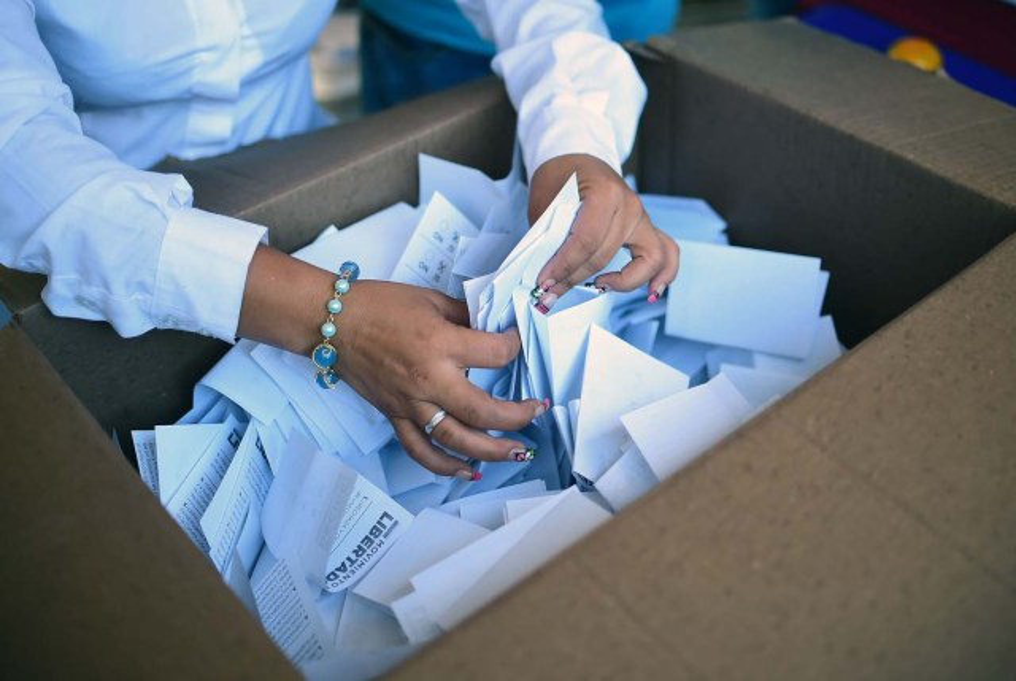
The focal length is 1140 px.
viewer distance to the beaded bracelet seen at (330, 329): 65.5 cm
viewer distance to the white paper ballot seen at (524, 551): 57.2 cm
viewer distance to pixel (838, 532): 52.7 cm
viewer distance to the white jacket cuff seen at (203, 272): 64.9 cm
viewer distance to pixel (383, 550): 64.9 cm
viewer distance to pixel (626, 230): 73.9 cm
